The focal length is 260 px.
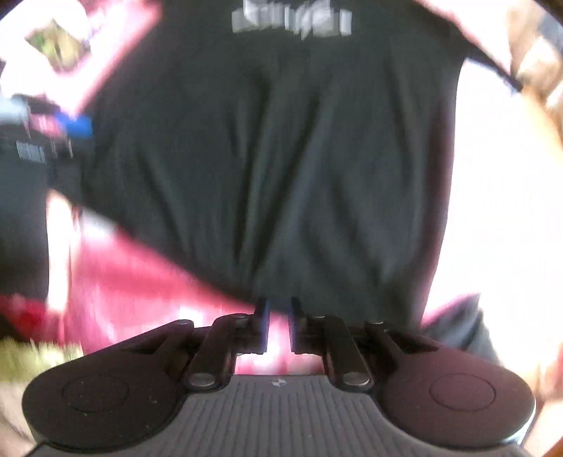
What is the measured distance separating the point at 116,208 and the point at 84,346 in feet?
0.515

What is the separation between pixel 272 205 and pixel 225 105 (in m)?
0.124

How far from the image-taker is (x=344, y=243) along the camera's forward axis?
20.9 centimetres

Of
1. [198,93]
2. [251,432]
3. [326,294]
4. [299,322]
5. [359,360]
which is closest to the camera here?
[251,432]

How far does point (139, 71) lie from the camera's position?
0.904 ft

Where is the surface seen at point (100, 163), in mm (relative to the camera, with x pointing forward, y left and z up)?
(250, 214, 93)

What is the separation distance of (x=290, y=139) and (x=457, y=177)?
0.169m

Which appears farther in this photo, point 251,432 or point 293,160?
point 293,160

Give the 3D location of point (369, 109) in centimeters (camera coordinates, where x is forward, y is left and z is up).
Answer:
(22.8, -9.0, 13.3)

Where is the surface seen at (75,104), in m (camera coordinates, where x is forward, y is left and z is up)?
(0.282, 0.329, 0.223)

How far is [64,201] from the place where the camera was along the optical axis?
24.2cm

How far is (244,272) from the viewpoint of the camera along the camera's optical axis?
21.6cm

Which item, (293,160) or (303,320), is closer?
(303,320)

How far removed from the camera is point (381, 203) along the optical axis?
0.694 ft

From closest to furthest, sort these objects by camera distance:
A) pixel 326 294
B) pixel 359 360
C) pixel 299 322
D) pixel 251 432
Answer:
1. pixel 251 432
2. pixel 359 360
3. pixel 299 322
4. pixel 326 294

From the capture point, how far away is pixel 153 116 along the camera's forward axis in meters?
0.252

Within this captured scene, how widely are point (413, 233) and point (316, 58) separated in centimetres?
21.9

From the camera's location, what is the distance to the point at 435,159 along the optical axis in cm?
21.4

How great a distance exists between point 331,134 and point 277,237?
108 mm

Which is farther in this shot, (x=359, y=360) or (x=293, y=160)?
(x=293, y=160)

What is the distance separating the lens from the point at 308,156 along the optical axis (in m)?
0.223

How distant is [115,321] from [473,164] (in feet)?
1.319

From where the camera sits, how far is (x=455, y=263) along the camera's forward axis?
0.656 ft
